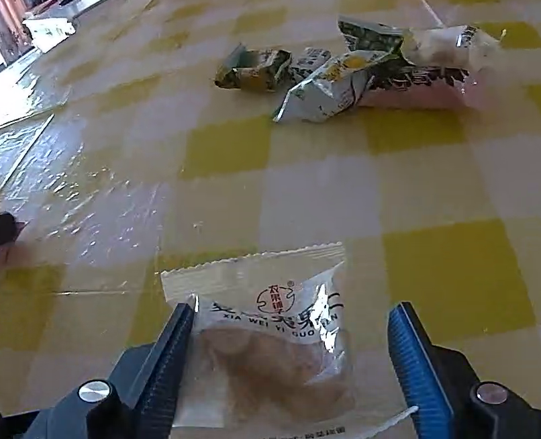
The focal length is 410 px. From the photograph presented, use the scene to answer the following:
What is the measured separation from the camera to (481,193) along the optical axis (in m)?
0.175

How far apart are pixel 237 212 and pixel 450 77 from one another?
138mm

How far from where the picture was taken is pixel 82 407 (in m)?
0.066

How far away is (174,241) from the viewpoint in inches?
8.03

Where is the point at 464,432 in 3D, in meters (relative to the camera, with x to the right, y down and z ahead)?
(0.035, 0.040, 0.063)

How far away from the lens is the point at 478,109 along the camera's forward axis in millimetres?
216

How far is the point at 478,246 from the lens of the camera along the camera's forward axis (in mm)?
157

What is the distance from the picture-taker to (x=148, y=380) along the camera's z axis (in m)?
0.079

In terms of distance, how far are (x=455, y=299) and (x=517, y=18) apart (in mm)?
298

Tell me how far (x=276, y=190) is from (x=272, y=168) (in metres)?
0.019

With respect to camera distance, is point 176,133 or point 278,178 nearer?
point 278,178

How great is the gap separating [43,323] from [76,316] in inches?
0.90

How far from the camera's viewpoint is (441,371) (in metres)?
0.078

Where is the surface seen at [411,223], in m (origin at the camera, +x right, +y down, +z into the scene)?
(0.062, 0.002, 0.175)

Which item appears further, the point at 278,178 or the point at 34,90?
the point at 34,90

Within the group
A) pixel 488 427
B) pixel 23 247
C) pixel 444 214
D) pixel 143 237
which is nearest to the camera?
pixel 488 427

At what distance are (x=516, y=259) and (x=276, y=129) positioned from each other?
0.158 metres

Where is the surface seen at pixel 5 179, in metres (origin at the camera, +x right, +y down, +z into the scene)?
(-0.237, -0.034, 0.311)

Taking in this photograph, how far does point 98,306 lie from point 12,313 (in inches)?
2.58

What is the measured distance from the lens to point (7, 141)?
14.63 inches

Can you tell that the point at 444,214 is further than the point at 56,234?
No

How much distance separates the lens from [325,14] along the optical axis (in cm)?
36.8

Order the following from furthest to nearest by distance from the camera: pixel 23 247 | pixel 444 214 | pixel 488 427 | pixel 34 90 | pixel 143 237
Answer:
pixel 34 90, pixel 23 247, pixel 143 237, pixel 444 214, pixel 488 427
